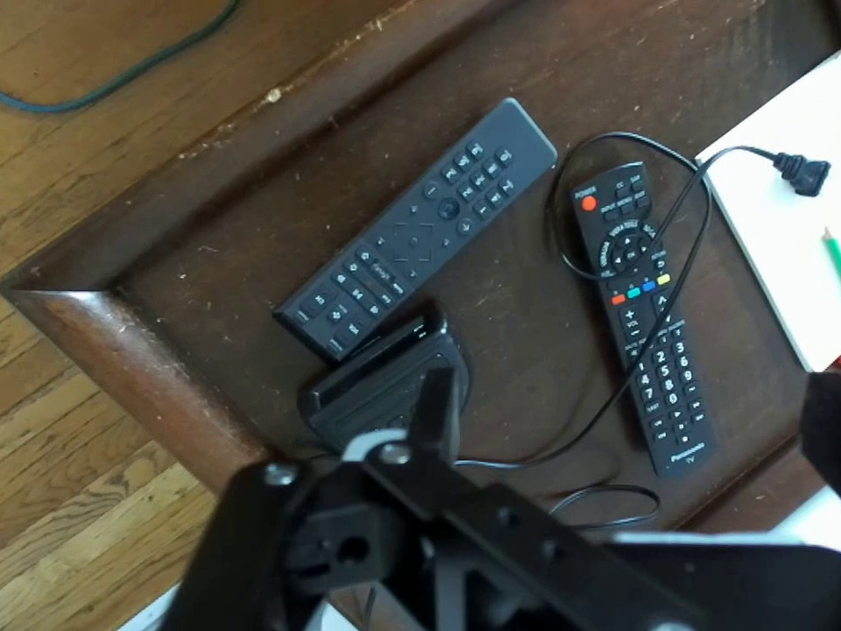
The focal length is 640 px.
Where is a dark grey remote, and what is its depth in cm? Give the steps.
Location: (504, 154)
Endpoints: (302, 340), (535, 125)
Size in pixels = √((535 - 302)² + (340 - 125)²) = 317 px
True size ≈ 17.6 cm
Distance from the camera = focal length · true size / size in pixels = 640 · 17.6 / 317 = 35.5 cm
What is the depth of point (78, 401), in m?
0.994
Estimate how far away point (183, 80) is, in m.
0.911
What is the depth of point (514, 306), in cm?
40.5
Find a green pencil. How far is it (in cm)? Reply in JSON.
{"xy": [830, 242], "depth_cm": 44.2}
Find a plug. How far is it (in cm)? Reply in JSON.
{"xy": [803, 172], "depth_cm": 41.3}
